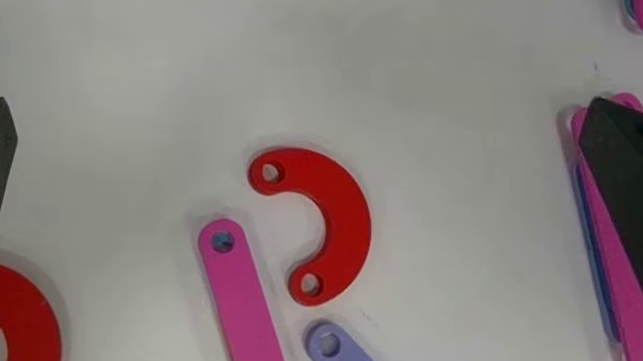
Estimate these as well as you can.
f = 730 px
The actual distance between the point at (516,54) and the point at (435,224) is close to 9.5 centimeters.
The distance separating the point at (27,276) and the point at (224,175) is roughly 9.1 centimeters.
The photo places the point at (516,54) at a depth of 36.3 centimeters.
The point at (435,224) sits 33.8 centimeters from the camera.
From the lens, the point at (27,276) is about 28.4 centimeters away.
Looking through the camera, the point at (146,258) is about 29.9 centimeters away.
As the crow flies, the point at (400,360) to the point at (146,258) is 11.8 centimeters.
Measured from the camera, the point at (302,0) is 33.5 centimeters away.
